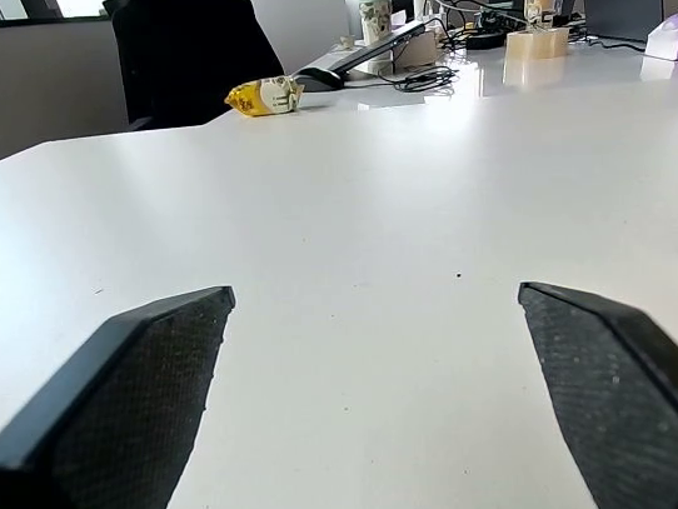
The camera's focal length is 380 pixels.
Operator: The point at 551,44 or the point at 350,282: which one is nearer the camera?
Robot: point at 350,282
Operator: The point at 153,377 is how far from the camera? Measure in centimetres. No need to be exact. Just the number.
Robot: 7
Operator: What's the z-distance of the point at 652,297 from the camera? Measure in centimetres. No need to be exact. Just the number.
Robot: 14
Operator: The point at 405,210 closer than 60 centimeters to the lens?
Robot: Yes.
Operator: Measure how far the point at 652,297 and the point at 405,210 are from each other. Measure in centimetres. No need to be exact. Just the number.
Robot: 14
Operator: How far from the camera would you say the point at 448,277 is? Measure in centimetres. No need to be exact. Just the number.
Robot: 18
